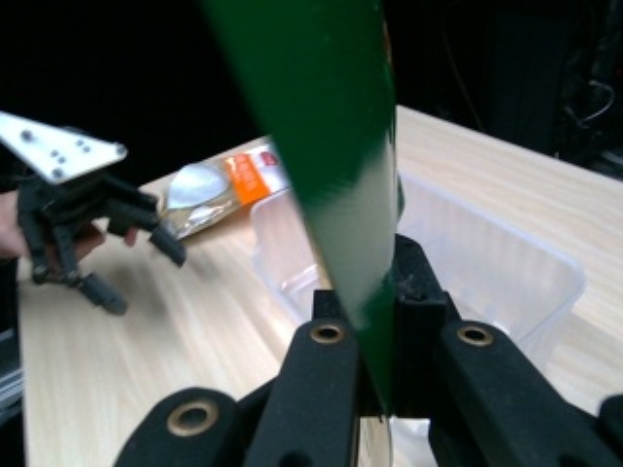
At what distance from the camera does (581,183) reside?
18.19 inches

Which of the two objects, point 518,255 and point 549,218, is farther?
point 549,218

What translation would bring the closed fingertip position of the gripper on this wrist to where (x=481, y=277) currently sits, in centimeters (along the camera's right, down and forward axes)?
(12.2, 2.9, 22.2)

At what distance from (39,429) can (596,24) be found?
1720 millimetres

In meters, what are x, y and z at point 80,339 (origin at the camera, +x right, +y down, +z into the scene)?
(-0.218, 0.101, 0.411)

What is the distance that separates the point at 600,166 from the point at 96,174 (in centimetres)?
180.1

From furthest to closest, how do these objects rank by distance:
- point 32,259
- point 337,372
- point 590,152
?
point 590,152 → point 32,259 → point 337,372

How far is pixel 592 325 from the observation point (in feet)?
1.041

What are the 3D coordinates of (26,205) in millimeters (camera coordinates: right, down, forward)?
(-227, -23, 349)

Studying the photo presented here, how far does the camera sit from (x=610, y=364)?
290 mm

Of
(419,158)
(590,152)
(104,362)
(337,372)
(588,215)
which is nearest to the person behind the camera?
(337,372)

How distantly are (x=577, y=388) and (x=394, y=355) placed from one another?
0.280 meters

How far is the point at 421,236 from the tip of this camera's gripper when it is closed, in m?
0.280

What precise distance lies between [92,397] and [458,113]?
1538 mm

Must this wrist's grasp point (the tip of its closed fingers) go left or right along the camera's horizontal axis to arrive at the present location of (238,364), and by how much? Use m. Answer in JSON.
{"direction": "left", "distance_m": 0.075}

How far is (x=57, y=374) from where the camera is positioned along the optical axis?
15.00 inches

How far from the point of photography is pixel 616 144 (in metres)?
1.608

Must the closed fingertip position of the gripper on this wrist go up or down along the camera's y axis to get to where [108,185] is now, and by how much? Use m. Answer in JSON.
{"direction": "up", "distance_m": 0.049}

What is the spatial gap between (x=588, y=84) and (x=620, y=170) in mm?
350

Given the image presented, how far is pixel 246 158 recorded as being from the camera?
0.597 meters

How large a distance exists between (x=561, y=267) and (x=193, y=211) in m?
0.392

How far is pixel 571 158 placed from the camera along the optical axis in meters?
1.540

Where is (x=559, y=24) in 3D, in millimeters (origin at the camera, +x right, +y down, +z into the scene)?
(706, -596, 1158)

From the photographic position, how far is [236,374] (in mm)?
345

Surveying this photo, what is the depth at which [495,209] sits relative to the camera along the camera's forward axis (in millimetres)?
455

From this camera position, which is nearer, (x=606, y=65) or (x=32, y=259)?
(x=32, y=259)

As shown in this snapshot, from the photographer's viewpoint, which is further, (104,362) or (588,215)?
(588,215)
